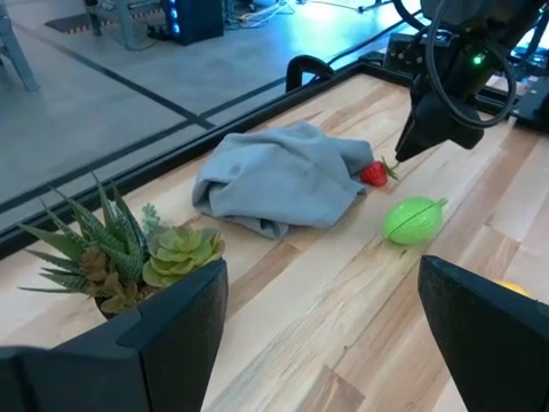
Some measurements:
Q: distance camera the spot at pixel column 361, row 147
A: ~48.7 cm.
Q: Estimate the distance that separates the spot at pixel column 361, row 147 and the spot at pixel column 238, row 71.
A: ~271.0 cm.
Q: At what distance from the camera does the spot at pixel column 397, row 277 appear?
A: ~37.6 cm.
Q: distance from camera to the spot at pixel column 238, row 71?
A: ~297.6 cm.
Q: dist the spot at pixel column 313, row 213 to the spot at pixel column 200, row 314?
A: ~32.4 cm.
